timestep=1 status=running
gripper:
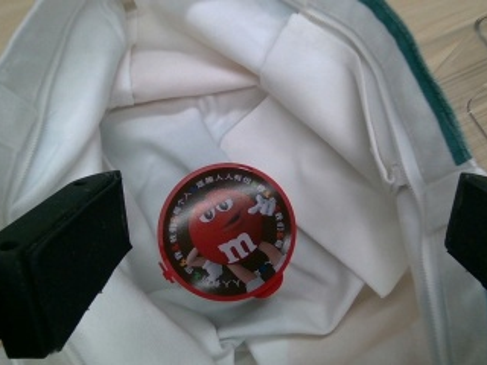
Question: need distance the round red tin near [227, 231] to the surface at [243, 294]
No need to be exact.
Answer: 3 cm

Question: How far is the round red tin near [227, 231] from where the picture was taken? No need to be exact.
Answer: 15 cm

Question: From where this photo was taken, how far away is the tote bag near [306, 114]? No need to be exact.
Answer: 22 cm

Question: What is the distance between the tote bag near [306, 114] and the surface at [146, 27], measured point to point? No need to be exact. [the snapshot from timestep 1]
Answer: 14 cm

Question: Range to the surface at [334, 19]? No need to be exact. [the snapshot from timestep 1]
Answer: 21 cm

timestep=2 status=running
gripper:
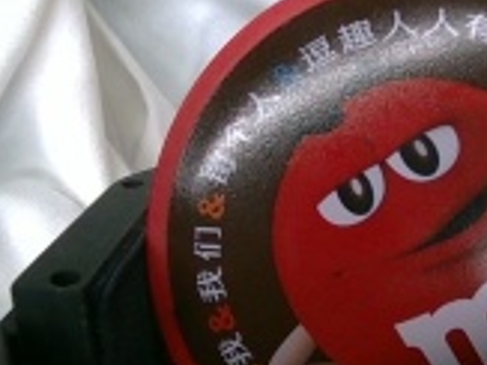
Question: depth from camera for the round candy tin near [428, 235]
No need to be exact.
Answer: 7 cm

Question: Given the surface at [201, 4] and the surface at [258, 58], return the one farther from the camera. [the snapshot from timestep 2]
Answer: the surface at [201, 4]

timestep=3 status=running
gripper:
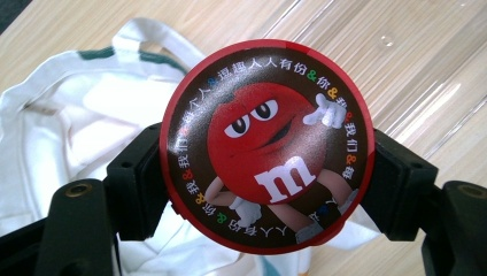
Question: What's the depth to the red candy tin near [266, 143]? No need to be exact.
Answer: 7 cm

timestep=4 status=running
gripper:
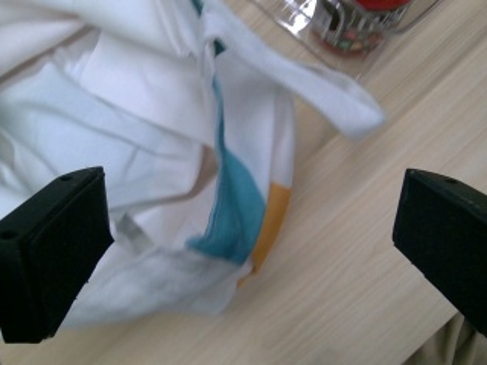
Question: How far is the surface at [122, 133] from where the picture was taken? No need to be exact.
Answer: 27 cm

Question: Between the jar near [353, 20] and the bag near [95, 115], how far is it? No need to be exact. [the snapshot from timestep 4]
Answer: 21 cm

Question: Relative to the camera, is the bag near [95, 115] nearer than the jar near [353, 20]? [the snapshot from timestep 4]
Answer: nope

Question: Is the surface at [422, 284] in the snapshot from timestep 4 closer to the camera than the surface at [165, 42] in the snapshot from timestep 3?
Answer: yep

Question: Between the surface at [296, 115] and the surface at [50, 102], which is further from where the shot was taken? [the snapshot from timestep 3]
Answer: the surface at [50, 102]

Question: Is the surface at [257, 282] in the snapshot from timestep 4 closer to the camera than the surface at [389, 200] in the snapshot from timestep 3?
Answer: nope

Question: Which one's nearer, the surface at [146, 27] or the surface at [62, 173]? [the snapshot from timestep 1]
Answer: the surface at [62, 173]

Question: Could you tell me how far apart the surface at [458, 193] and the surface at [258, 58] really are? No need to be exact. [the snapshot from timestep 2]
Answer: 3 cm

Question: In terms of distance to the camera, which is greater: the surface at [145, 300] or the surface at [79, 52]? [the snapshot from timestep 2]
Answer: the surface at [79, 52]

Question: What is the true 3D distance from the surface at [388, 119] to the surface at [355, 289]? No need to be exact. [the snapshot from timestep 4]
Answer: 14 cm

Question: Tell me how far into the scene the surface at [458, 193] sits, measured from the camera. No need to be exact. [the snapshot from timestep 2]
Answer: 7 cm

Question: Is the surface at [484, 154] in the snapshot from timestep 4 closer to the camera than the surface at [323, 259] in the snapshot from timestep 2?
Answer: nope

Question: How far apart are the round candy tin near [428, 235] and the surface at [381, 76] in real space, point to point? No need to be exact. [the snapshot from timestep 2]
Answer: 2 cm

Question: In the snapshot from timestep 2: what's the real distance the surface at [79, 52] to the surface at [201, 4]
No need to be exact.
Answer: 5 cm

